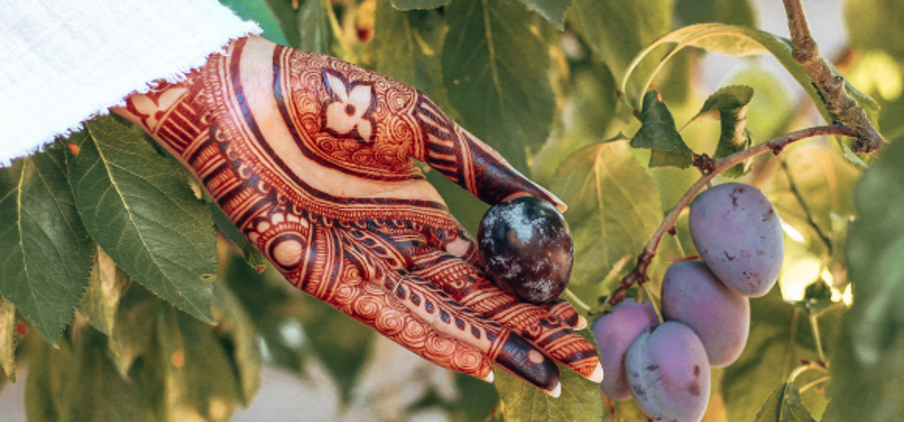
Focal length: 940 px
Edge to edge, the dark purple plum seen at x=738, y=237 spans 4.1 cm.
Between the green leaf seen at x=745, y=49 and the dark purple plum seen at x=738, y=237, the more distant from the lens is the green leaf.
